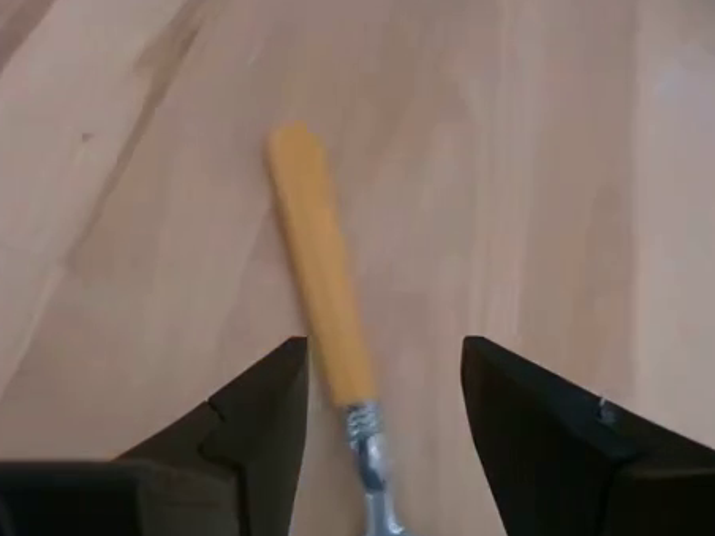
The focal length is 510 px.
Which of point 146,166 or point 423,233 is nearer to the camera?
point 146,166

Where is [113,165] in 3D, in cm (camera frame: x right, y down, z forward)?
(-7.6, -3.2, 15.6)

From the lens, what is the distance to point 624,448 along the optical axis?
6.3cm

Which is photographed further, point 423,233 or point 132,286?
point 423,233

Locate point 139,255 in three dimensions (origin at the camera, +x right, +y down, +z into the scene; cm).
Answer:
(-6.4, -0.4, 14.8)

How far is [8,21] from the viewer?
0.164 m

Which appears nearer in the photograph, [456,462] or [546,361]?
[456,462]

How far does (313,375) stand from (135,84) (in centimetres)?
11.4

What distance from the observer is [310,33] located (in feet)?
0.659

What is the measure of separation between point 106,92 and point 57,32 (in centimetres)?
2.9

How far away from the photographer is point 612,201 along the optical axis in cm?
21.5

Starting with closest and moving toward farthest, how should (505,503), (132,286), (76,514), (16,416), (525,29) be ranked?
(76,514)
(505,503)
(16,416)
(132,286)
(525,29)

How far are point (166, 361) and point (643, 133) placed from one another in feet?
0.737

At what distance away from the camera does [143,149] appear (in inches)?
6.36

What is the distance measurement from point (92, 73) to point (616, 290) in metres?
0.202

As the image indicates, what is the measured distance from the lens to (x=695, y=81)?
26.5 cm

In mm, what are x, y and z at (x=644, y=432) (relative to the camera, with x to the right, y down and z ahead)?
(37, 21, 67)

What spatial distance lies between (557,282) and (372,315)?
7.4 cm

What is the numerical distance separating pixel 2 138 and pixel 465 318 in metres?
0.156

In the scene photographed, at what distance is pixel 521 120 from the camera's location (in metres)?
0.217

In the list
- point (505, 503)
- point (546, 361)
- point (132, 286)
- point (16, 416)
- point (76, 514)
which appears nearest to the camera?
point (76, 514)

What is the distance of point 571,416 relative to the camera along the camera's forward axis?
71 millimetres

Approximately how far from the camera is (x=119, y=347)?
0.451 ft
